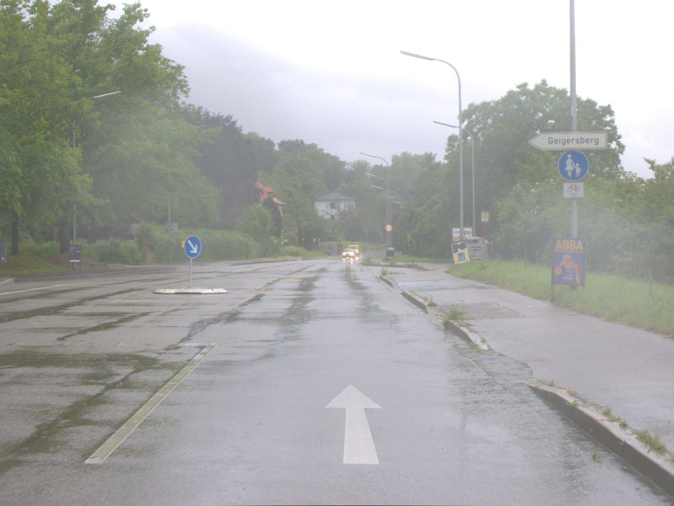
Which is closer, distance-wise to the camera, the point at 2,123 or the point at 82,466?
the point at 82,466

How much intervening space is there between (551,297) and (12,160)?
1194 inches

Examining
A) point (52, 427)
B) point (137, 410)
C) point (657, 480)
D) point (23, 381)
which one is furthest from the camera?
point (23, 381)

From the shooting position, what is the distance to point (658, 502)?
8.36 meters

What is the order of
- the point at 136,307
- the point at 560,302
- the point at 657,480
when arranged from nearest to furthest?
the point at 657,480 → the point at 560,302 → the point at 136,307

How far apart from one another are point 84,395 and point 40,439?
2.80m

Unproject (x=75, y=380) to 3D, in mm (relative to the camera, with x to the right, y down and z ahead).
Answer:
(-2738, 1328, 15133)

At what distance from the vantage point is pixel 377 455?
32.7ft

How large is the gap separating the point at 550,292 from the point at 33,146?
105 ft

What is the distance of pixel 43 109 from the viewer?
59.2 m

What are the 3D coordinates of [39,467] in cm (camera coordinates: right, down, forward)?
(-194, 139, 940)

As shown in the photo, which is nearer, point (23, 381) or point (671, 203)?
point (23, 381)

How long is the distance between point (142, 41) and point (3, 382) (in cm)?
6588

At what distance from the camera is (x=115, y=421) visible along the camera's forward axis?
38.3ft

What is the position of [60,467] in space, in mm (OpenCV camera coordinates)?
(-1783, 1375, 9331)

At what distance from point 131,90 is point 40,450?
2700 inches

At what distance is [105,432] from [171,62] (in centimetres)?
7034

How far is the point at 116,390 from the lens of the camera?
1382 cm

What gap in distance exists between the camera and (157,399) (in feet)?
43.2

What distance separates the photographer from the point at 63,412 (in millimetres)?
12188

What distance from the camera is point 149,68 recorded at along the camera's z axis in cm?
7699

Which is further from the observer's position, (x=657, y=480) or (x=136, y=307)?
(x=136, y=307)

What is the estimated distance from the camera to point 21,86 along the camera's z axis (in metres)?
57.0
